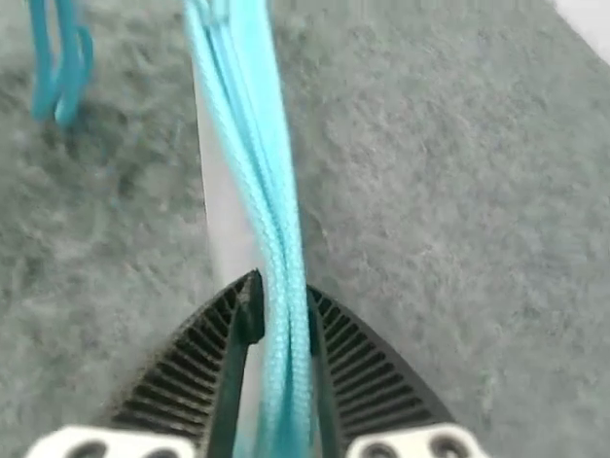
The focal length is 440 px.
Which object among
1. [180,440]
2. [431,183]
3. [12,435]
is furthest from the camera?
[431,183]

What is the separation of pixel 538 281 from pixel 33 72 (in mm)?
283

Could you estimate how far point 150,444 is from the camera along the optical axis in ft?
0.235

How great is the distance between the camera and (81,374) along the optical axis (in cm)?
17.7

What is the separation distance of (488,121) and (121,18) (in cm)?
21.4

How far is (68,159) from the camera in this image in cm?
18.9

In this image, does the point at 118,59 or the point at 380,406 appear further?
the point at 118,59

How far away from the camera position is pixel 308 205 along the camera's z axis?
22.1cm

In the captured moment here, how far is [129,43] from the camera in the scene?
0.680ft

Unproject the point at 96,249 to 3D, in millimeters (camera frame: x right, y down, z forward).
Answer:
(-87, 9, 186)

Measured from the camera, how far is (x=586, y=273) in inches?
10.82

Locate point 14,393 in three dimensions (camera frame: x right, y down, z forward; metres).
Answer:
(-0.110, 0.062, 0.168)

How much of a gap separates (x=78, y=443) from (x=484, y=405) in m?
0.216

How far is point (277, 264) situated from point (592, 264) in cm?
24.6

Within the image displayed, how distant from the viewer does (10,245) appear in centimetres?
17.6

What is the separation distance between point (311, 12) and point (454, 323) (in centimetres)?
18.9

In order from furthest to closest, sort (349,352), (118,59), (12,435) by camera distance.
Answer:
(118,59), (12,435), (349,352)

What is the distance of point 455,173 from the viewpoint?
257 mm

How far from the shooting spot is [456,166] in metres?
0.258

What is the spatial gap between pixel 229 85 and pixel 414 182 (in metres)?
0.141

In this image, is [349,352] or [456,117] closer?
[349,352]

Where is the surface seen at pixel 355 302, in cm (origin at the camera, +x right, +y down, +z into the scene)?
(2.6, 3.7, 22.0)
